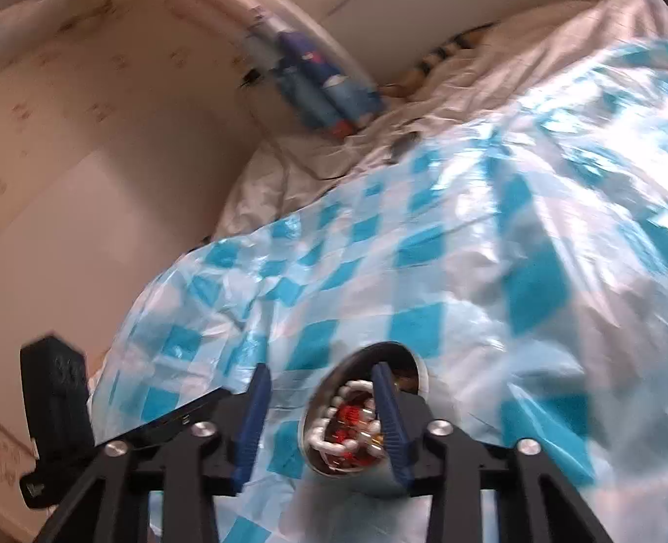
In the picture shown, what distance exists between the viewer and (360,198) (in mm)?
545

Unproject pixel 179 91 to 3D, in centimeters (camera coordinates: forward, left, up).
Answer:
(104.0, 66.4, 81.6)

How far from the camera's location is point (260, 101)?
98.4 centimetres

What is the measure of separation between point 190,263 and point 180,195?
54.8 centimetres

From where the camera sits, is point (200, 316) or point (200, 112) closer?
point (200, 316)

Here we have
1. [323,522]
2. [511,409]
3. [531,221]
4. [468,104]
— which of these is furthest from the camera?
[468,104]

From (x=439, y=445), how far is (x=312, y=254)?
0.471 m

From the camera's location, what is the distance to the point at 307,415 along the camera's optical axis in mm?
201

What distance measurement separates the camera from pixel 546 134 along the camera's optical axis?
0.257 metres

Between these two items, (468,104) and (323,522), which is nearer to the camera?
(323,522)

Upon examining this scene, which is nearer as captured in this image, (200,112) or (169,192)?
(169,192)

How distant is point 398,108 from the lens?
689 mm

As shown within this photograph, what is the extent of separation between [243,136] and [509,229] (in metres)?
1.232

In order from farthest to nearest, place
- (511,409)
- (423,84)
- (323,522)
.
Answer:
(423,84) > (323,522) > (511,409)

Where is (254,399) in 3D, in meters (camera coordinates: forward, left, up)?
(0.095, 0.027, -0.044)

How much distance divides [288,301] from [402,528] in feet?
1.117

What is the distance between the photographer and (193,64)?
0.951m

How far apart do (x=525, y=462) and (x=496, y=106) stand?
591 millimetres

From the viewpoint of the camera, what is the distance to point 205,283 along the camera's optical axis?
0.499 meters

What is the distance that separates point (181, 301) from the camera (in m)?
0.452

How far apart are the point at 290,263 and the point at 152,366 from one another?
29.5 centimetres

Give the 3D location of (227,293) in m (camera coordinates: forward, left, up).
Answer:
(0.512, 0.187, -0.037)

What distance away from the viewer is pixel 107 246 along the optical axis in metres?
0.701
